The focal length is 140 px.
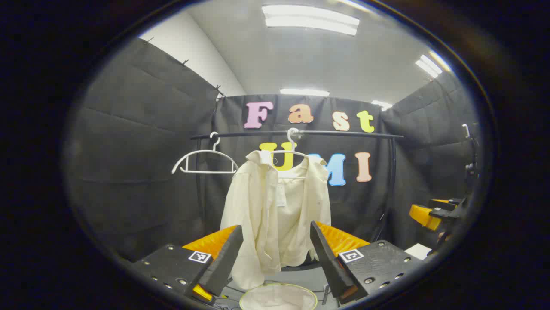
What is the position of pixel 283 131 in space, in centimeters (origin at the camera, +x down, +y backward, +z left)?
(-11.0, -52.0, -3.3)

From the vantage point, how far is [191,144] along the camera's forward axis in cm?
103.4

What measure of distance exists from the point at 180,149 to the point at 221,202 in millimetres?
638

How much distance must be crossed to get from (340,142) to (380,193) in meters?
0.737

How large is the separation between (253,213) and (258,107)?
1219 mm

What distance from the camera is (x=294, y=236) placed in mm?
528

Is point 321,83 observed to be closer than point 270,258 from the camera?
No

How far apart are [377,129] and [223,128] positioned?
1.443 m

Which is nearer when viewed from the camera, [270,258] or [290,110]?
[270,258]

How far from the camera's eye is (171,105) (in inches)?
30.57

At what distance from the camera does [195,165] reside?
1.068m

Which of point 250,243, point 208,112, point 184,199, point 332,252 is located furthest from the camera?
point 208,112

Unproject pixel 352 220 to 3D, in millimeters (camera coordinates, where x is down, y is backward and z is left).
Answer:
(690, -1043, -743)

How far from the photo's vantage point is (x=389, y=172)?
1011 millimetres

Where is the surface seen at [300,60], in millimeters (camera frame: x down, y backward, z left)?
(-1953, -1821, -449)

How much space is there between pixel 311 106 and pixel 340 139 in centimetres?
47.5

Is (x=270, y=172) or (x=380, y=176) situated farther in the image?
(x=380, y=176)

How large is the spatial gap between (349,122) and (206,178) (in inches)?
57.75

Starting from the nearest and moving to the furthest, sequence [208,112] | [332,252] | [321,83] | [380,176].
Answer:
[332,252] → [380,176] → [208,112] → [321,83]

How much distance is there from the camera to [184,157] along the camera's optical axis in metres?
0.421

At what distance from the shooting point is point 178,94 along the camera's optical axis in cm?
84.0

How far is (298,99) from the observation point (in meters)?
1.293

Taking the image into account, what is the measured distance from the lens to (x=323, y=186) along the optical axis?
1.567ft
